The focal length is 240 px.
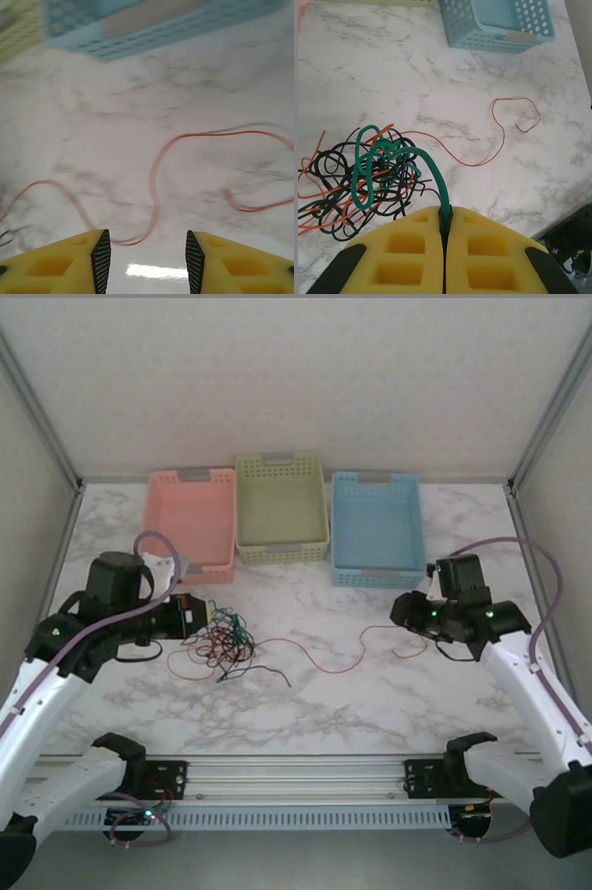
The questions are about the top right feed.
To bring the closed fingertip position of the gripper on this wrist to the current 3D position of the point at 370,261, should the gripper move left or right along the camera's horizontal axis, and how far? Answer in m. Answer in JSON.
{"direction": "left", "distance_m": 0.019}

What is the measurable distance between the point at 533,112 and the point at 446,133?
239 mm

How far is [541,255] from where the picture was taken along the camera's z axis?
0.061m

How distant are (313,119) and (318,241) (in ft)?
0.474

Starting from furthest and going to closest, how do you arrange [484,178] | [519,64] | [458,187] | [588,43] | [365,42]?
[588,43], [519,64], [484,178], [458,187], [365,42]

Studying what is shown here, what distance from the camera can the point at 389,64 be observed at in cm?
35.2

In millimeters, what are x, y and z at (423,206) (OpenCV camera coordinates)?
(-32, 87, 348)

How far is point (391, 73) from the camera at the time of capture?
0.353m

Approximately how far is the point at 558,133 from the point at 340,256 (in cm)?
58.4

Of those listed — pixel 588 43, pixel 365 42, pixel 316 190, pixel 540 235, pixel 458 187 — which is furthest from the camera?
pixel 588 43

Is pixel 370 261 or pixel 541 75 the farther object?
pixel 541 75

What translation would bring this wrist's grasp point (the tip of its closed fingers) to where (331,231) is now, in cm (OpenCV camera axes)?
(-13.4, 6.9, 18.3)

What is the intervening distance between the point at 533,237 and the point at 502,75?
0.325 meters

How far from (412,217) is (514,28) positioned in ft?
1.799

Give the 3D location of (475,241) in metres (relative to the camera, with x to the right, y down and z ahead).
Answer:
(0.009, 0.028, 0.071)

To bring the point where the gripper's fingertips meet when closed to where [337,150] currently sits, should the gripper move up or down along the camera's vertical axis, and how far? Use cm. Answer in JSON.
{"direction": "up", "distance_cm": 2.5}

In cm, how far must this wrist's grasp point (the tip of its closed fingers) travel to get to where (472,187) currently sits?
31.2

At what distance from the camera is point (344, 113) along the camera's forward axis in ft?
1.011

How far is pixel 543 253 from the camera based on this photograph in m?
0.062

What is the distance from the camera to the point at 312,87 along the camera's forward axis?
292 mm

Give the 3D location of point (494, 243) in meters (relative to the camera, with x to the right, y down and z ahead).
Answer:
(0.015, 0.029, 0.072)

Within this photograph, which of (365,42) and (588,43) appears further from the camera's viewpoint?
(588,43)

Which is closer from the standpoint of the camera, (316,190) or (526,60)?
(316,190)

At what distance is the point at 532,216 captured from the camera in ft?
1.543

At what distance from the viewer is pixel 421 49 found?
388 mm

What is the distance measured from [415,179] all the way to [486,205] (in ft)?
0.489

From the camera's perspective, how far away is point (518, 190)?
0.460 metres
